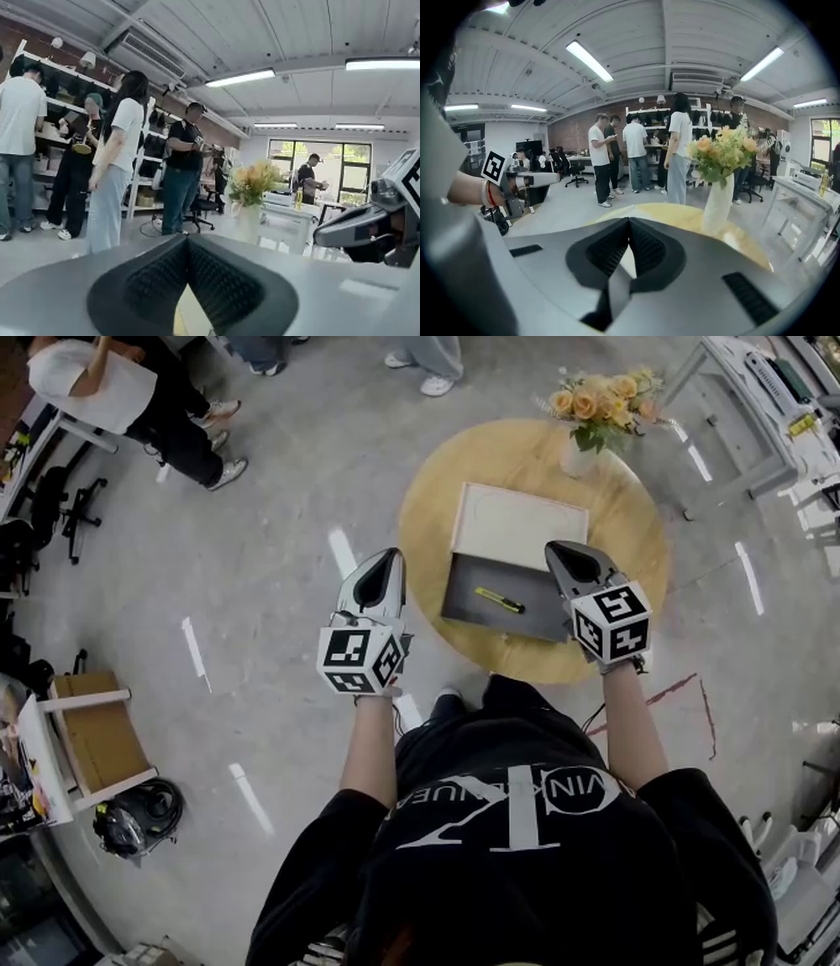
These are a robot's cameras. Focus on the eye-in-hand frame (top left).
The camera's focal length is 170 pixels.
1. What's nearer the camera in this picture, point (189, 78) or the floor @ (129, 233)?
the floor @ (129, 233)
2. What's nearer the camera in this picture, point (326, 46) or point (52, 174)?
point (52, 174)
3. What's nearer the camera in this picture, point (299, 234) or point (173, 60)?
point (299, 234)
4. What's nearer the camera in this picture, point (195, 30) or point (332, 162)?
point (195, 30)
5. How far apart, point to point, are point (332, 162) and the floor @ (129, 233)?
6.36 m
6. Based on this photo, what's the distance between point (299, 234) and point (195, 30)?
2.86 m
7. distance from point (189, 78) to point (326, 46)?
2.83 m
